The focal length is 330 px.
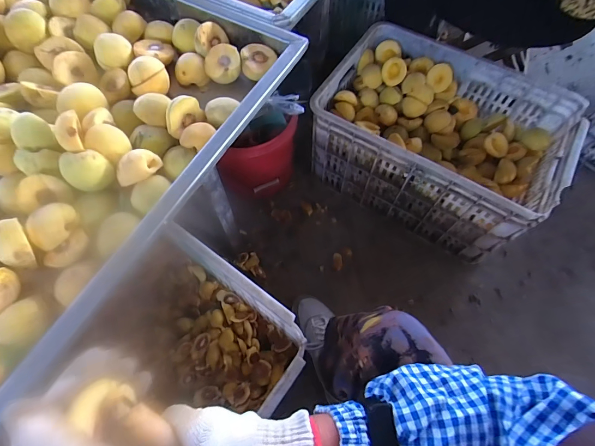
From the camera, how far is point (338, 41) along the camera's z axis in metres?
1.074

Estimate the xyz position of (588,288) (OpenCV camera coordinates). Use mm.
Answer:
(774, 175, 857)

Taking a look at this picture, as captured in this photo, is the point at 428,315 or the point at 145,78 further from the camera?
the point at 428,315

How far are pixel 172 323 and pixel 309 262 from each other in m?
0.348

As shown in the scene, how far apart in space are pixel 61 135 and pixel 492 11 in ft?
3.257

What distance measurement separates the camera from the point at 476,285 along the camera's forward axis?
2.702 feet

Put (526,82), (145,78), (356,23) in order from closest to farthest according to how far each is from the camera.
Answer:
1. (145,78)
2. (526,82)
3. (356,23)

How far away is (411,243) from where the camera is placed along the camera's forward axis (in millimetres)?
842

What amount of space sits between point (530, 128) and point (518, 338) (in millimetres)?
534

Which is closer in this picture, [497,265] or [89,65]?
[89,65]

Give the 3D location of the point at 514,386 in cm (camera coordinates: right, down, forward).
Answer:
(19.2, 14.5, 28.7)

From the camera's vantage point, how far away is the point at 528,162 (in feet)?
2.503

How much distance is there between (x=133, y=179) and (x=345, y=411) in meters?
0.364

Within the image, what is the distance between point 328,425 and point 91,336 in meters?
0.524

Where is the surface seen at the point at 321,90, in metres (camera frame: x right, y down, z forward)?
(0.054, -0.298, 0.723)

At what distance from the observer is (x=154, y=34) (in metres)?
0.568

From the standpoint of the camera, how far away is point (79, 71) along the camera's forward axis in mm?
509

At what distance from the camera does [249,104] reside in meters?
0.464

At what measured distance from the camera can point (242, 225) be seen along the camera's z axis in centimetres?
84.4

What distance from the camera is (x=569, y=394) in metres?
0.238

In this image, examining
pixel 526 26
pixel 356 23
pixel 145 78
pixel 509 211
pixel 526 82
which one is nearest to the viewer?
pixel 145 78

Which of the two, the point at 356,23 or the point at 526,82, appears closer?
the point at 526,82

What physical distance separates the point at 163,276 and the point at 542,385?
2.072 feet
